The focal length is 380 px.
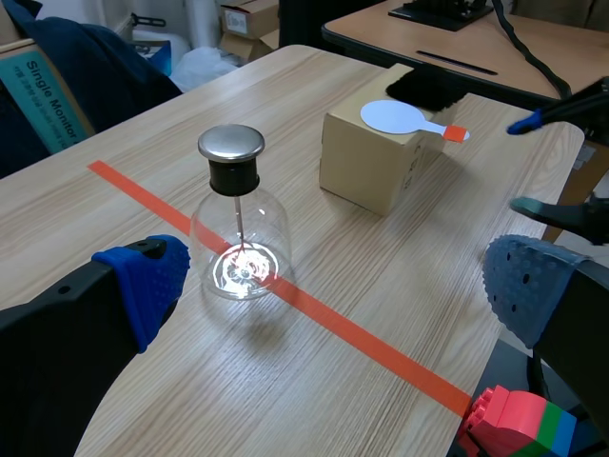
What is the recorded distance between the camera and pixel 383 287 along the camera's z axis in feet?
1.232

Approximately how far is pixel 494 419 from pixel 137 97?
0.715 m

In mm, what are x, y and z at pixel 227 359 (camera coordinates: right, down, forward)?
(-69, 106, 320)

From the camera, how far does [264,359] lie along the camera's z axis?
12.63 inches

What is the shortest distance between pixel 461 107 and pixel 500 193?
0.222 meters

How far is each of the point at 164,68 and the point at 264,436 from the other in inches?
90.20

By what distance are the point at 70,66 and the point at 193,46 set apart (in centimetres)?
208.6

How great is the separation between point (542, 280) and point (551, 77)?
0.799 meters

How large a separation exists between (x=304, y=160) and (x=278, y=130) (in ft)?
0.273

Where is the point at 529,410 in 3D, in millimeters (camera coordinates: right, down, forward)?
(158, 125, 264)

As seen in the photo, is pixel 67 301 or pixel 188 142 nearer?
pixel 67 301

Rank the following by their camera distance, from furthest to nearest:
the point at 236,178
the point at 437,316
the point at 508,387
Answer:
the point at 437,316, the point at 508,387, the point at 236,178

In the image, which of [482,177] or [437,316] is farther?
[482,177]

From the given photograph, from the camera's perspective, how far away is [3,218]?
433mm

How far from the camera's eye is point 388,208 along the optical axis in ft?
1.426

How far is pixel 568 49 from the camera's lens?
806 mm

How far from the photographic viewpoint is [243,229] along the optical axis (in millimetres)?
314

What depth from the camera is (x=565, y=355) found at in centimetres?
8.2

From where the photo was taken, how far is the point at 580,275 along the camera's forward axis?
0.079 metres

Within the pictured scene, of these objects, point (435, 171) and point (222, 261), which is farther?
point (435, 171)

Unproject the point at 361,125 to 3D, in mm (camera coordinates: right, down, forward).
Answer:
(56, -117, 393)

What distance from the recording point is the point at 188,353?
323mm

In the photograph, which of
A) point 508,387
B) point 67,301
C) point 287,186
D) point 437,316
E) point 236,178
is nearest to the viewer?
point 67,301
